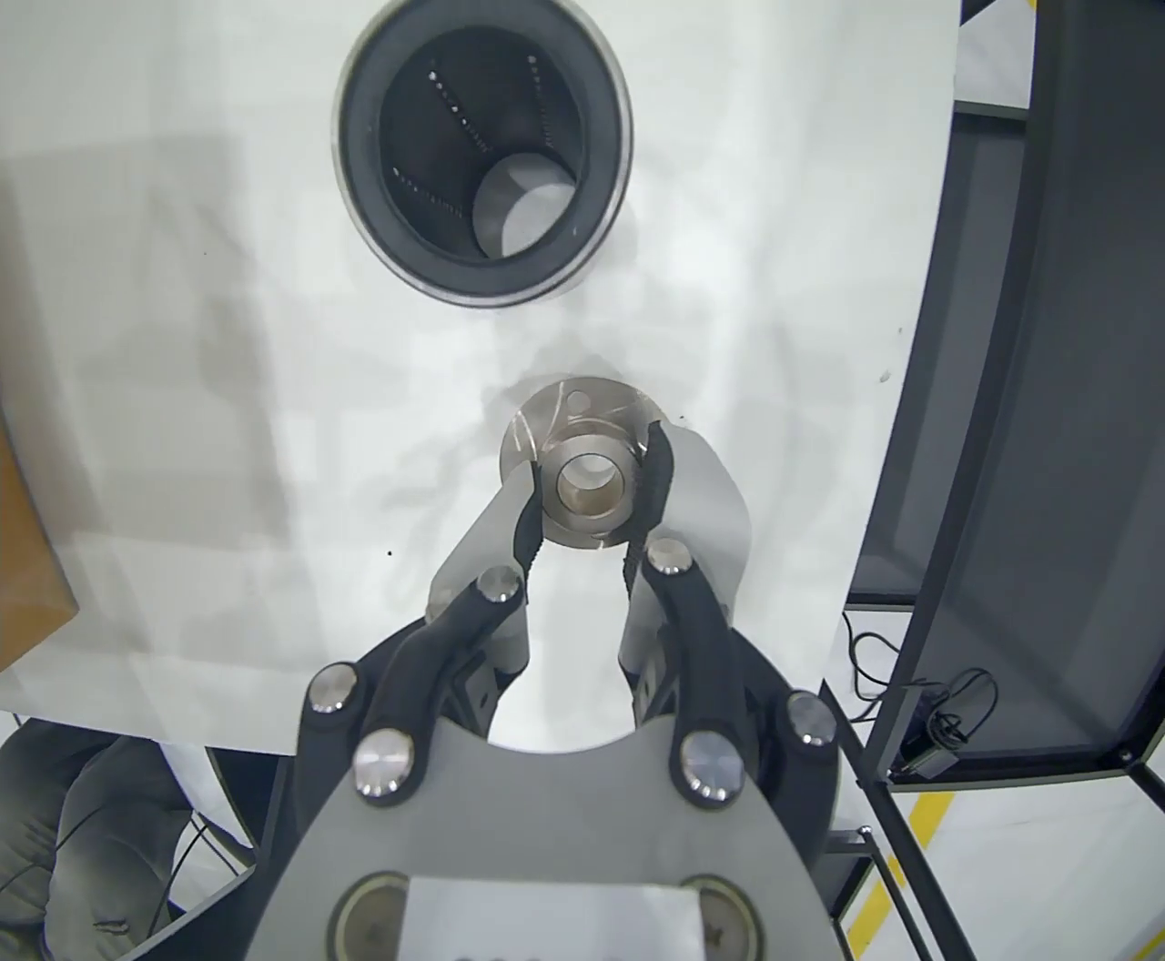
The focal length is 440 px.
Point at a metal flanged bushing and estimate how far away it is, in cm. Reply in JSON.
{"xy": [483, 125], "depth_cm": 10.1}
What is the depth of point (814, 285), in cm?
13.6
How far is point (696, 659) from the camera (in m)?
0.071
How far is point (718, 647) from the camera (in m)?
0.073
